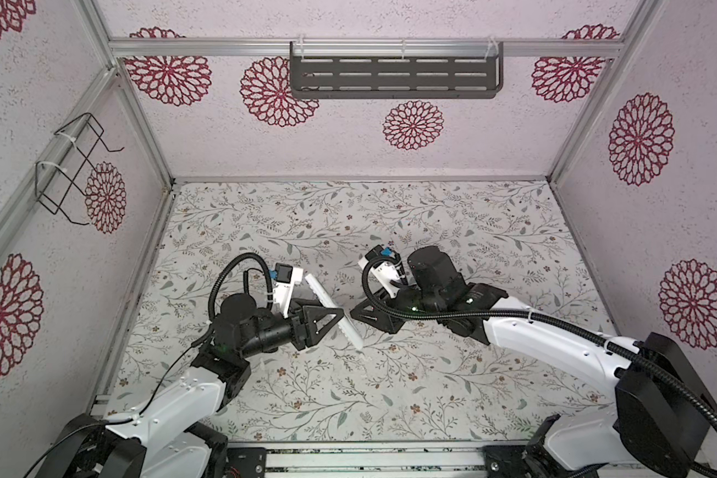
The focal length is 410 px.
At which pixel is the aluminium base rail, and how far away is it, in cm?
(257, 472), 74.4 cm
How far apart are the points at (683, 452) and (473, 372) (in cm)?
46.6
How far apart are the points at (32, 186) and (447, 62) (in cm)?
87.6
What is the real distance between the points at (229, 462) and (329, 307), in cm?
34.1
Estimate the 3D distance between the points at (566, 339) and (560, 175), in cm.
87.3
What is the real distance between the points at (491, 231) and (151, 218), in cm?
97.7
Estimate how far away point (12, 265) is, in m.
0.700
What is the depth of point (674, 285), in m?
0.844
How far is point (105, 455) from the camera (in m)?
0.455
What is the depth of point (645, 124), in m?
0.920
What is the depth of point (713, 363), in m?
0.753
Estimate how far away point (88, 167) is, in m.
0.836
